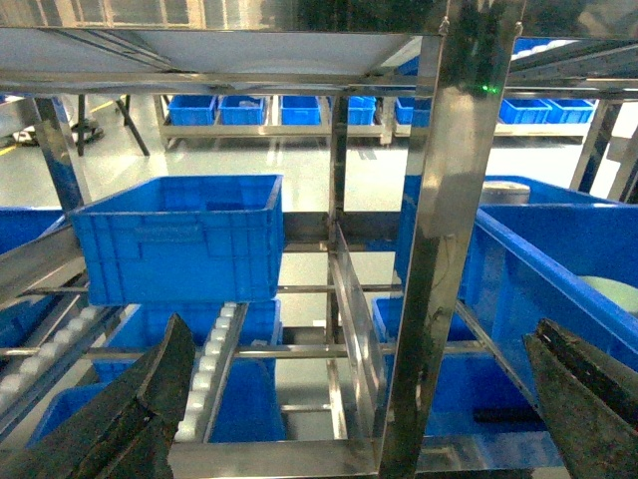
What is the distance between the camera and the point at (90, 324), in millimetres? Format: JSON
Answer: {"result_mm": 641}
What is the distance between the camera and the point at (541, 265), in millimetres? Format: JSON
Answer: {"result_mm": 420}
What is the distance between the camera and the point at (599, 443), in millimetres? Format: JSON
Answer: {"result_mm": 74}
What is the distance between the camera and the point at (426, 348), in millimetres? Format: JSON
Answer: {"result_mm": 303}
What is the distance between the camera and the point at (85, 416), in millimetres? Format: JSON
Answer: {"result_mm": 71}
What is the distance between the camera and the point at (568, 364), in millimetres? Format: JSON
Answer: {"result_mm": 83}
